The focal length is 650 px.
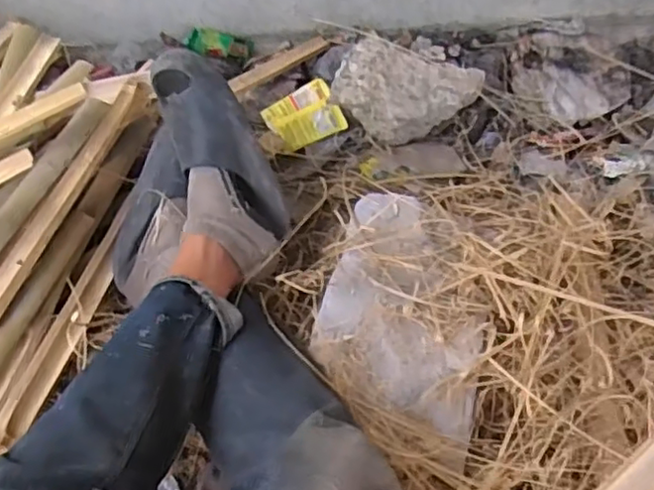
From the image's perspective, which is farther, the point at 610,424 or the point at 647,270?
the point at 647,270

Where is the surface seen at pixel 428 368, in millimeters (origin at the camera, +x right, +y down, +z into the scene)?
(113, 137, 727)

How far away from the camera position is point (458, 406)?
709 millimetres

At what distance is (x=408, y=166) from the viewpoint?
1049 mm

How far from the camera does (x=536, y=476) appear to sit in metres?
0.66

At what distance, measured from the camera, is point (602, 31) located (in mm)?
1228

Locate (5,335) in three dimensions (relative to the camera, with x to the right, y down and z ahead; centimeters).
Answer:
(-37.7, 10.6, 76.4)

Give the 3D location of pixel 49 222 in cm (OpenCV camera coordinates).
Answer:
(-35.0, -2.8, 82.3)

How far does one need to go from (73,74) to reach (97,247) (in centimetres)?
26.7

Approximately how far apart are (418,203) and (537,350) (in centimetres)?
24.9

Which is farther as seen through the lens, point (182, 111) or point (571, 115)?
point (571, 115)

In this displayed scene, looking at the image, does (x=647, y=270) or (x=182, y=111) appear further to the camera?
(x=647, y=270)

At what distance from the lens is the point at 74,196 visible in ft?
2.78

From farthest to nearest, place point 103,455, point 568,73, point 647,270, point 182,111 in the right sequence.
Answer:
point 568,73 > point 647,270 > point 182,111 > point 103,455

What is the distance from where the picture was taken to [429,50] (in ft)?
3.85

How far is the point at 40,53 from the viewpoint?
0.93 meters

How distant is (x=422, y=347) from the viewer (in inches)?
29.02

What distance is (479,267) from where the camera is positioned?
2.510ft

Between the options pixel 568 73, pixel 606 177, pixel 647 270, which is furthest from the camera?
pixel 568 73

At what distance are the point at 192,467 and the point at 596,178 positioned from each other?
0.73 m

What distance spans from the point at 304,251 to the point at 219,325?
262 millimetres

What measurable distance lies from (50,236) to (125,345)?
0.884 ft

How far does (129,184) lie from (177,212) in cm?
12.4
